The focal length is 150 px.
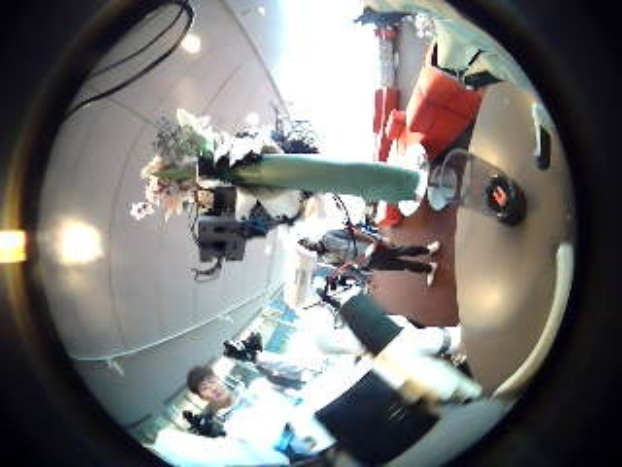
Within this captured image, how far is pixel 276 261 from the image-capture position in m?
3.90

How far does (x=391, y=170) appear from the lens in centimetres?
9.1

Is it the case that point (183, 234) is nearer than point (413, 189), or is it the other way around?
point (413, 189)

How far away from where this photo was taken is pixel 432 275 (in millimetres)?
1381

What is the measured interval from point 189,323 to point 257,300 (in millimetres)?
1794

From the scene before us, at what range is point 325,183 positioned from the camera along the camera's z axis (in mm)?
115

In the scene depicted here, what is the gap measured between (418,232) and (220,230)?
2.53 meters

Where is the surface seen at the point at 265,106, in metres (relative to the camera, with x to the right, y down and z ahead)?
(-0.769, -2.334, 2.169)

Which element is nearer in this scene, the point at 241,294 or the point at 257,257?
the point at 241,294

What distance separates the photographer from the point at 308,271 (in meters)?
0.41

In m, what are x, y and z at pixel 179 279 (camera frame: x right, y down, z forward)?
(-1.377, 0.533, 1.228)

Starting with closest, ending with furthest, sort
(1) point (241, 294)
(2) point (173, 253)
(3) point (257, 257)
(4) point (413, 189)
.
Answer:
(4) point (413, 189), (2) point (173, 253), (1) point (241, 294), (3) point (257, 257)

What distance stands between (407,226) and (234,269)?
3098 millimetres

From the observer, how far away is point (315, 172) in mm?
113

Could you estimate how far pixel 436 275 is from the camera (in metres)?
1.31

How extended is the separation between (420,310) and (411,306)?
26.5cm

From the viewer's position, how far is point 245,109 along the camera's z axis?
176.0 centimetres

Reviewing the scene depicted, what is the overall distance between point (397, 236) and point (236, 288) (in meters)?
3.25

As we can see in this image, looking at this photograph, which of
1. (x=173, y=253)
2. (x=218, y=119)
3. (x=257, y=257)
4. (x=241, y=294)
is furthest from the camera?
(x=257, y=257)

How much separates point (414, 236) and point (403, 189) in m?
2.55

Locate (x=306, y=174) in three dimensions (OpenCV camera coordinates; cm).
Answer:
(0.0, -4.7, 11.8)

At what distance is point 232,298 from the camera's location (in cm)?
216.4

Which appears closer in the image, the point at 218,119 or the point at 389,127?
the point at 218,119
